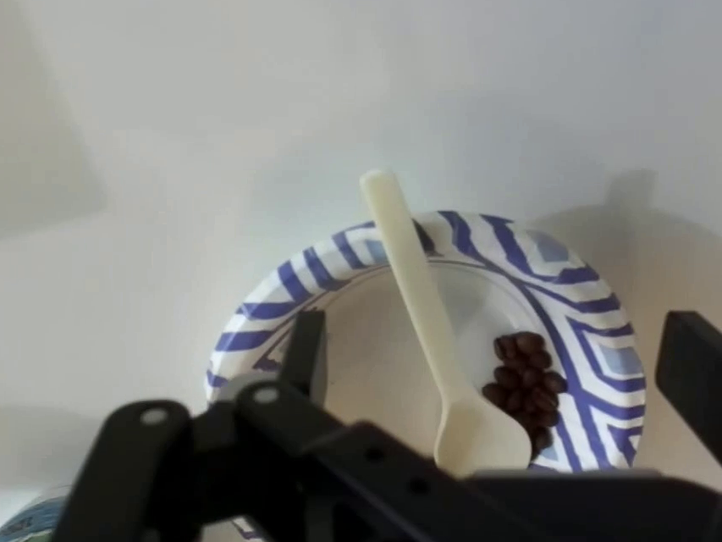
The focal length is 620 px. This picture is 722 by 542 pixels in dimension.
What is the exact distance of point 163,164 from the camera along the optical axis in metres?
0.21

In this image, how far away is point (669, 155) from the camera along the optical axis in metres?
0.22

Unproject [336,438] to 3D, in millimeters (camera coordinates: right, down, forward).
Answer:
(-4, 26, 95)

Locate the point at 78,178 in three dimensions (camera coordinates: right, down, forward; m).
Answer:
(-0.093, -0.031, 0.208)

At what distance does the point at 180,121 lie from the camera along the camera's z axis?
204mm

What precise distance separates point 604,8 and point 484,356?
0.13 metres

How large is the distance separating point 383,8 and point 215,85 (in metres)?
0.06

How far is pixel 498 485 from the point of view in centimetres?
9.1

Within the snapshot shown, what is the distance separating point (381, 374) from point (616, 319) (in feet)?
0.29

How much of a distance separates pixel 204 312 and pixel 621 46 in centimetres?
17.1

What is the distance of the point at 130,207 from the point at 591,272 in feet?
0.50

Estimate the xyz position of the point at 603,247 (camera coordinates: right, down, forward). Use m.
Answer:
(0.091, -0.009, 0.230)

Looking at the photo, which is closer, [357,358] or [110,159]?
[110,159]

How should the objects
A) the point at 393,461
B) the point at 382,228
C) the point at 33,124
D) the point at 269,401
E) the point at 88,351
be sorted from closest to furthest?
the point at 393,461, the point at 269,401, the point at 382,228, the point at 33,124, the point at 88,351

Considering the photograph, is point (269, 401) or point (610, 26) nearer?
point (269, 401)

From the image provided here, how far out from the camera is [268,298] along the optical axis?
18.7 centimetres

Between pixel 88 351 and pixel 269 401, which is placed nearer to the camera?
pixel 269 401

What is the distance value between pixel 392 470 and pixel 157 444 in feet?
0.13

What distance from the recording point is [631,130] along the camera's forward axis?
216 millimetres

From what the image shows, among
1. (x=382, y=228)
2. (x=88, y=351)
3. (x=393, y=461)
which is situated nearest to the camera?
(x=393, y=461)

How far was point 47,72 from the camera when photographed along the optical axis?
0.20m

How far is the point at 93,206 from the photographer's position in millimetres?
211

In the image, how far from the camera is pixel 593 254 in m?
0.23
